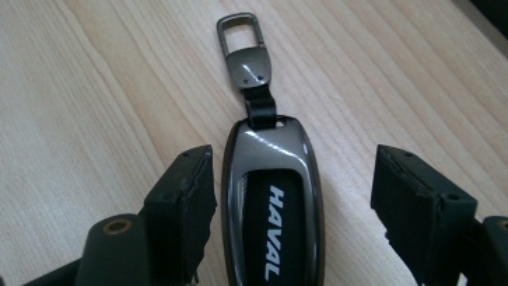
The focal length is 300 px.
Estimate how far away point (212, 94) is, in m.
0.148
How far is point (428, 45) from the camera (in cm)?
15.5
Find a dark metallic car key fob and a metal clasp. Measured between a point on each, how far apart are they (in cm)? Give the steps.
Dark metallic car key fob: at (272, 196), depth ≈ 12.3 cm
Metal clasp: at (247, 60), depth ≈ 14.3 cm
Offset across the image ≈ 6.2 cm
Depth offset = 14.3 - 12.3 = 2.0 cm
Total distance = √(offset across the image² + depth offset²) = √(6.2² + 2.0²) = 6.5 cm
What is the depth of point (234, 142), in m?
0.125
